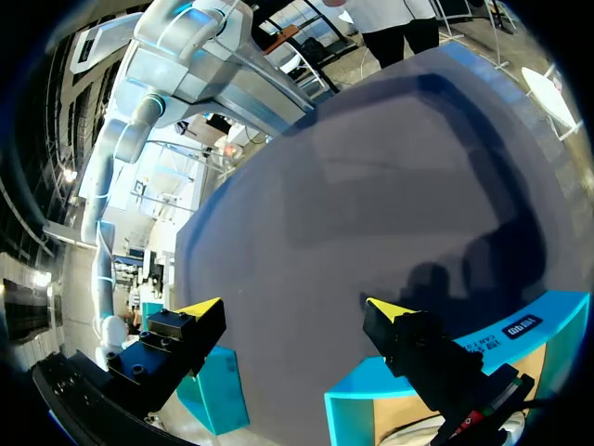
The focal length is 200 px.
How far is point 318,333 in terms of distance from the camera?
1.155 ft

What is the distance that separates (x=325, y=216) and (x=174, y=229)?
372.6cm

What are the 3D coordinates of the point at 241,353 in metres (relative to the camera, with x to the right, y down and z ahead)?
(-0.159, 0.373, 0.480)

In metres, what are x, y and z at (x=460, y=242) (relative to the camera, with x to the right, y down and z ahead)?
(0.259, 0.024, 0.226)

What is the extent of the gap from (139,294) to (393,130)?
4.968 metres

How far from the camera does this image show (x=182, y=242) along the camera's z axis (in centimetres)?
100.0

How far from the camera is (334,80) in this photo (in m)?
1.613

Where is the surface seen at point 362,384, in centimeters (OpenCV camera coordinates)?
(8.3, 19.4, 17.5)

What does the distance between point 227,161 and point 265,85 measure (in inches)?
80.63

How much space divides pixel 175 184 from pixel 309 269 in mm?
4110

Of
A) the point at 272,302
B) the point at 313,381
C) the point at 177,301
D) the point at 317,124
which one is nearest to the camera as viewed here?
the point at 313,381

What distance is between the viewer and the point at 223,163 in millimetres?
2675

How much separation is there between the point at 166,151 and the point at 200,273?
10.738 feet

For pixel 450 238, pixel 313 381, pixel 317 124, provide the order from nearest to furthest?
pixel 450 238, pixel 313 381, pixel 317 124

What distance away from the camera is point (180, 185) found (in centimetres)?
354.5

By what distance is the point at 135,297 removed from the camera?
301.1 cm

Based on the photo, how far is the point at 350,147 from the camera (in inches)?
16.00

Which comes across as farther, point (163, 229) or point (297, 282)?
point (163, 229)

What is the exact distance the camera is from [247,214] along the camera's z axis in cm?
60.0

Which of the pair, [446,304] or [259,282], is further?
[259,282]

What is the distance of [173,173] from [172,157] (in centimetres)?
30.6

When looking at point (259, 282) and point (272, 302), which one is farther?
point (259, 282)

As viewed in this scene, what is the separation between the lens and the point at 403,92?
1.095 feet
